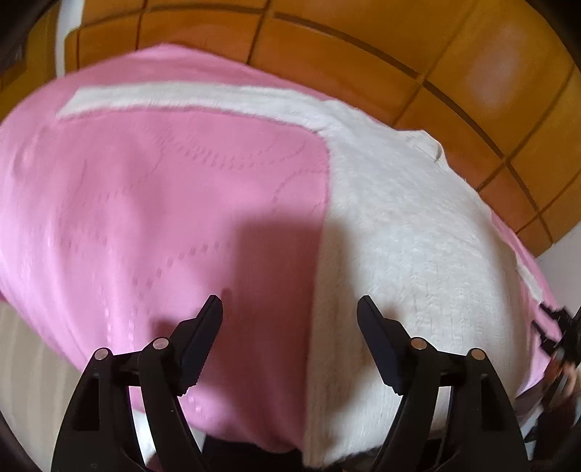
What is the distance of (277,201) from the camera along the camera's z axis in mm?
152

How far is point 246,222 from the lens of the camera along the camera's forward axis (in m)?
0.14

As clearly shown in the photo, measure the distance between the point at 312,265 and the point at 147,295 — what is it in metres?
0.10

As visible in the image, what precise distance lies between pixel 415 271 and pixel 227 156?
0.18 metres

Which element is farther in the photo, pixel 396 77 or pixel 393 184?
pixel 396 77

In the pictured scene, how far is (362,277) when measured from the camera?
141 millimetres

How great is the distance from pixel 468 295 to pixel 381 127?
295mm

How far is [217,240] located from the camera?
0.12 m

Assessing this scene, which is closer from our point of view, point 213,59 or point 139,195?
point 139,195

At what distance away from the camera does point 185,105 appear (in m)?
0.18

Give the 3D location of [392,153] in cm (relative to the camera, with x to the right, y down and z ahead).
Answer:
(14.1, -12.5, 27.0)

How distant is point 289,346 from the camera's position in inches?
4.16

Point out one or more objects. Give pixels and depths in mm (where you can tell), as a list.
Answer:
- fluffy white knitted garment [407,232]: 184 mm
- orange-brown tiled floor [363,47]
- pink woven cloth [153,203]: 117 mm

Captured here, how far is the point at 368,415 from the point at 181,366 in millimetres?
104

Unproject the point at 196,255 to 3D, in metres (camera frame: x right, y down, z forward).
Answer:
(-0.050, 0.006, 0.113)

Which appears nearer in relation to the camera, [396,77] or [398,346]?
[398,346]

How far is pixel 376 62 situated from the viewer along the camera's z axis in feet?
1.14

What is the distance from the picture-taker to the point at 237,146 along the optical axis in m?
0.17
